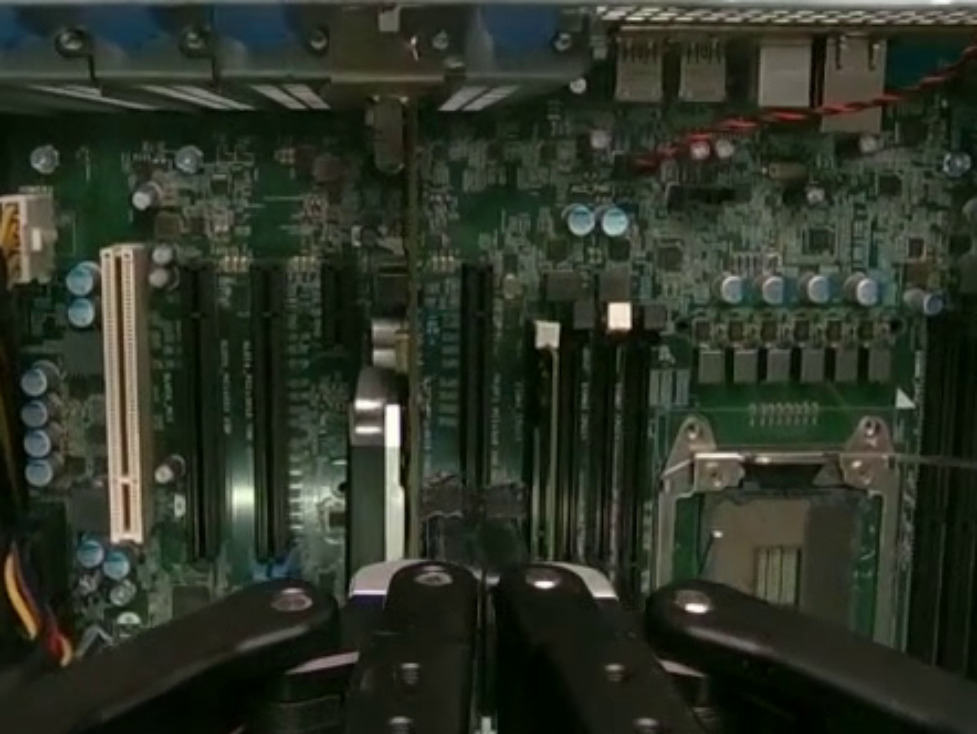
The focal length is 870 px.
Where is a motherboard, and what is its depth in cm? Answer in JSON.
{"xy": [593, 326], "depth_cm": 24.3}
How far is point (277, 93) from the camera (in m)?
0.19
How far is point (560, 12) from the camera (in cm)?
14.4
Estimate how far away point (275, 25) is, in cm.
13.3
